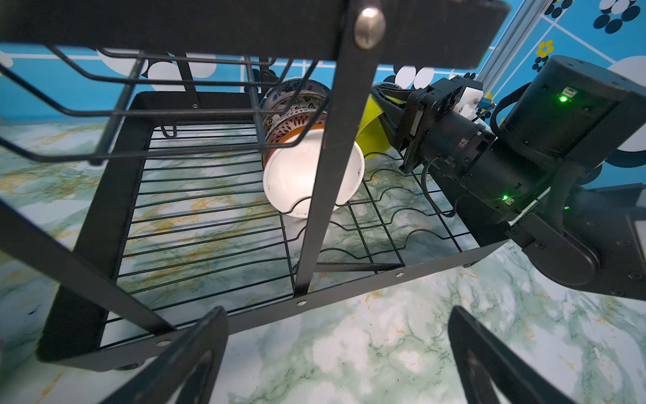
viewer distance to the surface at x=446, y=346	24 centimetres
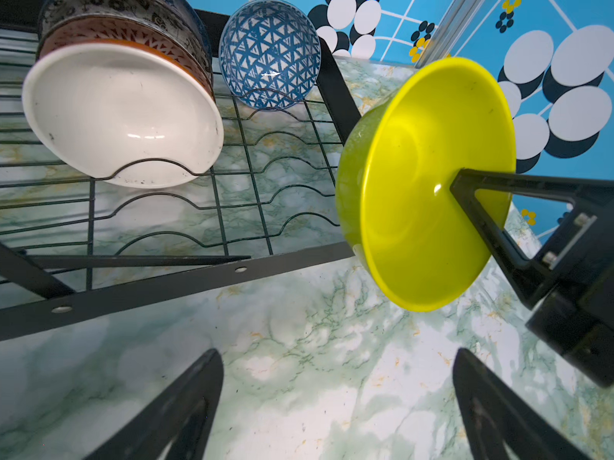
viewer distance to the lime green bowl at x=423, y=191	17 centimetres
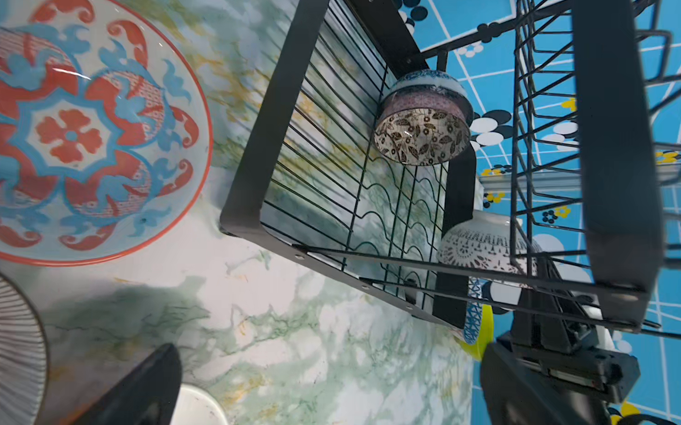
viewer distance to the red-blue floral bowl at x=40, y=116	16 centimetres
